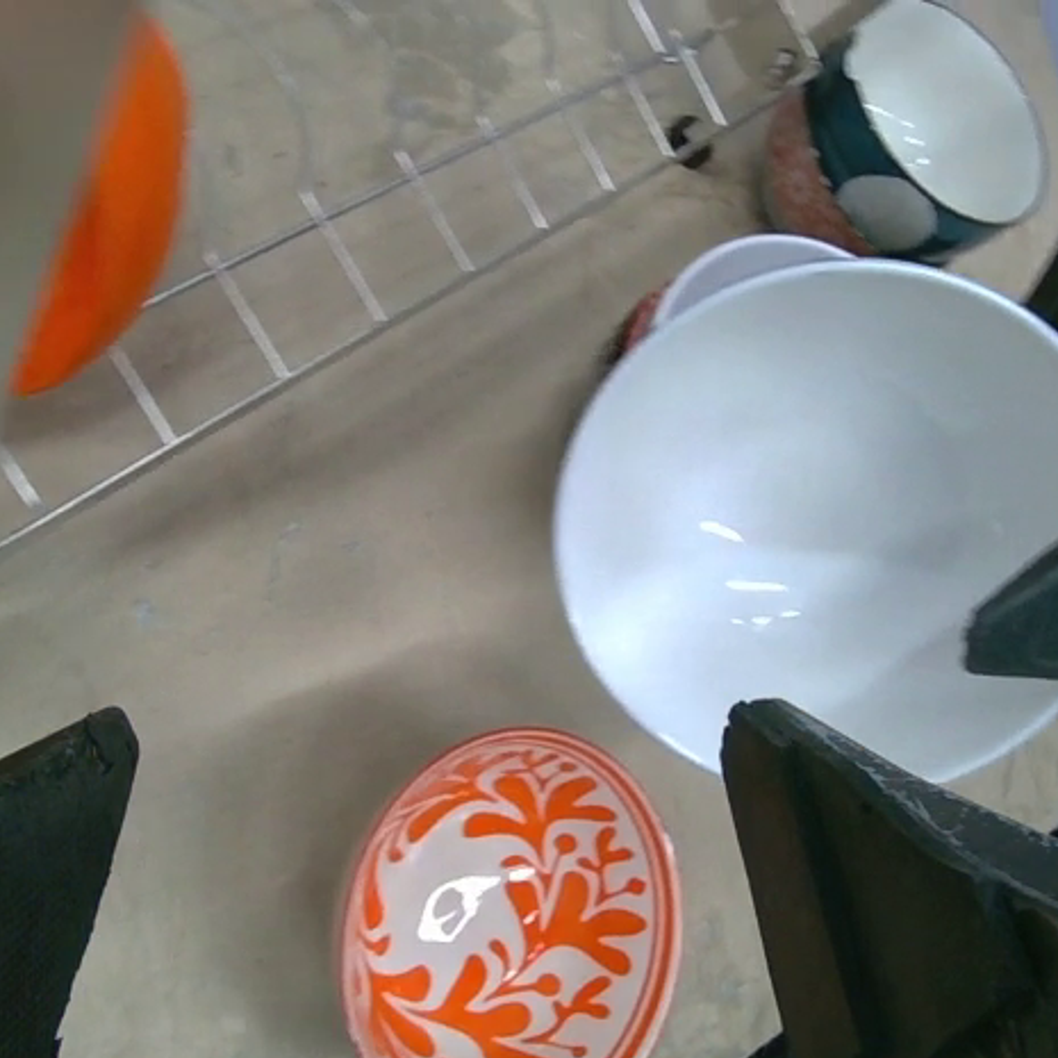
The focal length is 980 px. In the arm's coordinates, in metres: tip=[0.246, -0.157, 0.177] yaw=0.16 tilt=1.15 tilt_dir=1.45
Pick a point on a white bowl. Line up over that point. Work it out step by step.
White bowl: pixel (854, 437)
Where the gripper would land: (164, 754)
Error right in the picture ≈ 0.105 m
Error up in the picture ≈ 0.068 m
Picture right, in the arm's axes = (cos(yaw), sin(yaw)) = (cos(0.16), sin(0.16)) = (0.987, 0.159)
Picture up, in the arm's axes = (-sin(yaw), cos(yaw)) = (-0.159, 0.987)
Move = error right × picture right + error up × picture up = 0.105 × (0.987, 0.159) + 0.068 × (-0.159, 0.987) = (0.093, 0.084) m
New position = tip + move = (0.246, -0.157) + (0.093, 0.084) = (0.339, -0.073) m
Length of the move = √(0.093² + 0.084²) = 0.125 m
Lined up already (within 0.02 m)? 0.125 ≥ 0.02, so no
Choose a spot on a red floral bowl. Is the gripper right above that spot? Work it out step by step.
Red floral bowl: pixel (513, 908)
Where the gripper would land: (164, 754)
Error right in the picture ≈ 0.113 m
Error up in the picture ≈ -0.048 m
Picture right, in the arm's axes = (cos(yaw), sin(yaw)) = (cos(0.16), sin(0.16)) = (0.987, 0.159)
Picture up, in the arm's axes = (-sin(yaw), cos(yaw)) = (-0.159, 0.987)
Move = error right × picture right + error up × picture up = 0.113 × (0.987, 0.159) + (-0.048) × (-0.159, 0.987) = (0.119, -0.029) m
New position = tip + move = (0.246, -0.157) + (0.119, -0.029) = (0.365, -0.186) m
Length of the move = √(0.119² + (-0.029)²) = 0.122 m
Lined up (within 0.02 m)? 0.122 ≥ 0.02, so no
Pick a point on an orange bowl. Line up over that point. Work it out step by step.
Orange bowl: pixel (110, 255)
Where the gripper would land: (164, 754)
Error right in the picture ≈ -0.047 m
Error up in the picture ≈ 0.091 m
Picture right, in the arm's axes = (cos(yaw), sin(yaw)) = (cos(0.16), sin(0.16)) = (0.987, 0.159)
Picture up, in the arm's axes = (-sin(yaw), cos(yaw)) = (-0.159, 0.987)
Move = error right × picture right + error up × picture up = -0.047 × (0.987, 0.159) + 0.091 × (-0.159, 0.987) = (-0.061, 0.082) m
New position = tip + move = (0.246, -0.157) + (-0.061, 0.082) = (0.185, -0.075) m
Length of the move = √((-0.061)² + 0.082²) = 0.102 m
Lined up already (within 0.02 m)? 0.102 ≥ 0.02, so no
